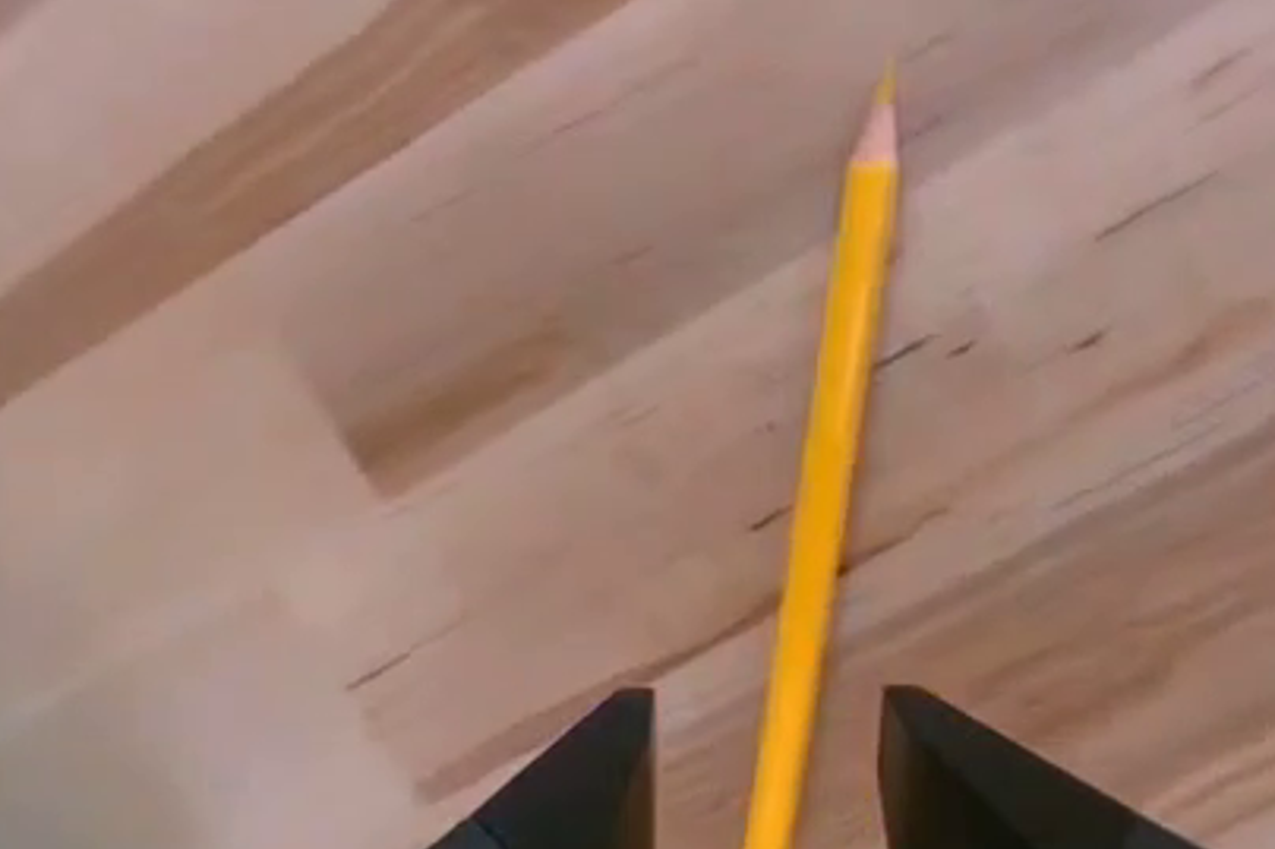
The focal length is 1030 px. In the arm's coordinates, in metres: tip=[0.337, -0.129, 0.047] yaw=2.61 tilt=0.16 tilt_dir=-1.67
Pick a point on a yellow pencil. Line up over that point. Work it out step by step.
Yellow pencil: at (818, 525)
Spot straight below the gripper: (774, 600)
Gap right in the picture ≈ 0.007 m
Gap up in the picture ≈ 0.012 m
Picture right, in the arm's axes = (cos(yaw), sin(yaw)) = (cos(2.61), sin(2.61)) = (-0.862, 0.507)
Picture up, in the arm's axes = (-sin(yaw), cos(yaw)) = (-0.507, -0.862)
Move = gap right * picture right + gap up * picture up = 0.007 * (-0.862, 0.507) + 0.012 * (-0.507, -0.862) = (-0.012, -0.007) m
Goal = tip + move = (0.337, -0.129) + (-0.012, -0.007) = (0.325, -0.136) m
Length of the move = sqrt((-0.012)^2 + (-0.007)^2) = 0.014 m
Already lined up (within 0.02 m)? 0.014 < 0.02, so yes
